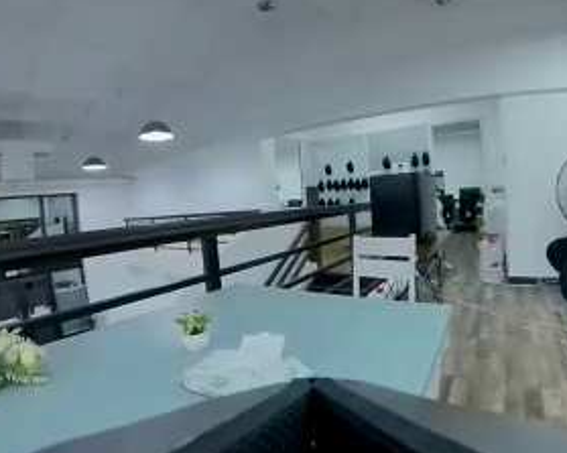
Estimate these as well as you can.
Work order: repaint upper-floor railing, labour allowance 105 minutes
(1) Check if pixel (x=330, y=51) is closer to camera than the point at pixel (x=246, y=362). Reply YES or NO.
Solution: NO
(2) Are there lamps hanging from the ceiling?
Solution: Yes, there are.
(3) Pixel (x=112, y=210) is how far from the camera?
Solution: about 5.98 meters
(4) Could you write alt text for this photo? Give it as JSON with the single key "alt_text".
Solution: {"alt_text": "A pale blue table beside a dark railing in a white-walled indoor space with a wood-look floor."}
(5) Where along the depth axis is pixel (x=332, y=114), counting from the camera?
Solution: about 3.82 meters
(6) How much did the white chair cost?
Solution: The photo doesn't show what the chair cost, so I can't tell.
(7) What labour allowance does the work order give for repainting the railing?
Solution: The work order allows 105 minutes of labour.
